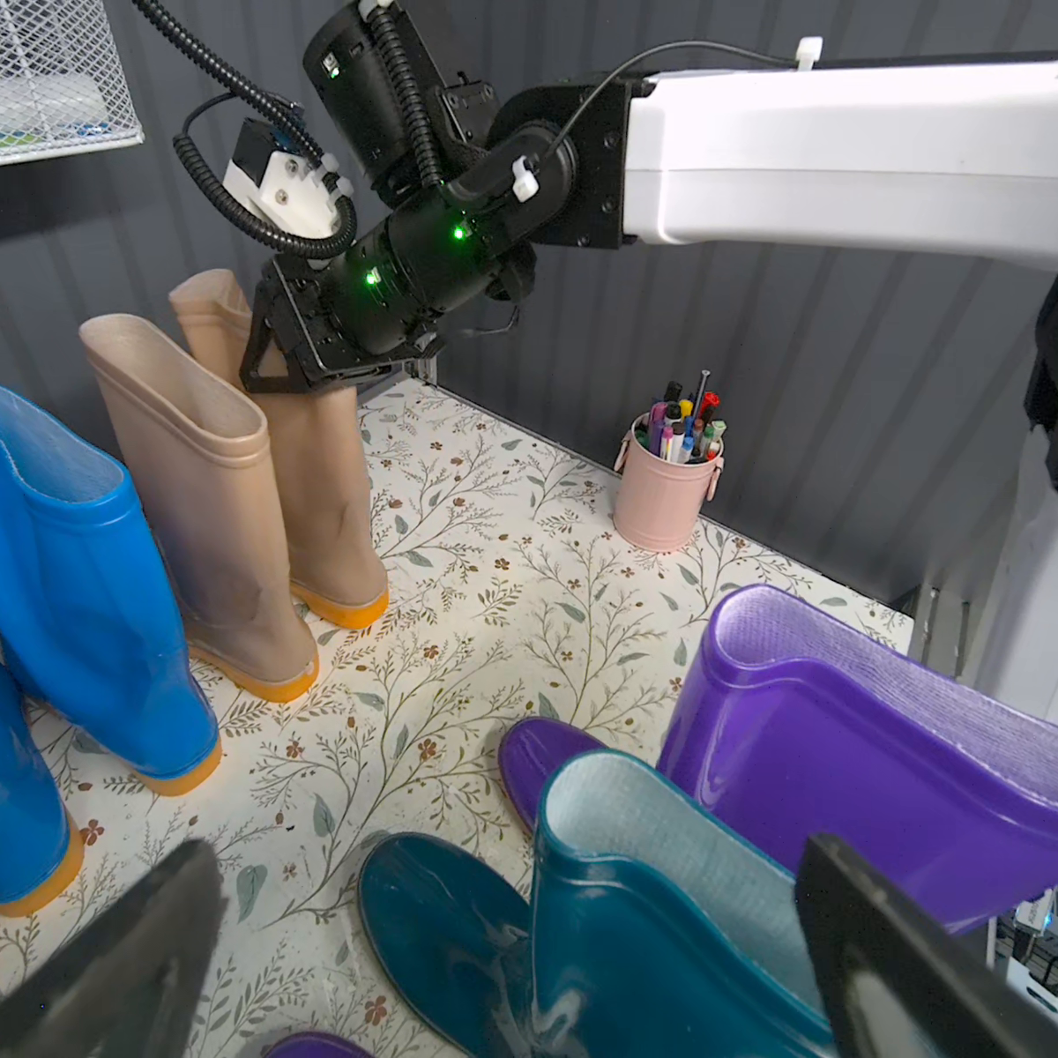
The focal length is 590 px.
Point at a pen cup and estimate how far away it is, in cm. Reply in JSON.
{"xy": [666, 490], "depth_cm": 61.4}
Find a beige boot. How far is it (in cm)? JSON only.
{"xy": [189, 428], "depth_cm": 31.9}
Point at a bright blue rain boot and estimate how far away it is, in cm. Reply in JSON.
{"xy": [31, 504], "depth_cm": 27.4}
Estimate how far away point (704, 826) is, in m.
0.183
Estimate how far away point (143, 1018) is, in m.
0.079
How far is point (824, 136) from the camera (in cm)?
22.0
